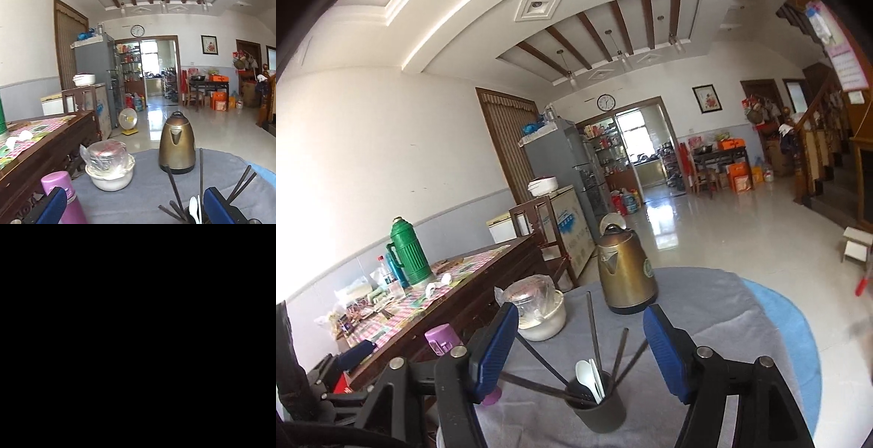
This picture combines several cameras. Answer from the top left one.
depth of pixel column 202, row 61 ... 4.374 m.
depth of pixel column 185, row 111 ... 4.002 m.
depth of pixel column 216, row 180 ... 0.538 m.
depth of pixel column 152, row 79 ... 5.026 m.
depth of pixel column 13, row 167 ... 0.354 m.
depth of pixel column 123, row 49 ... 4.583 m.
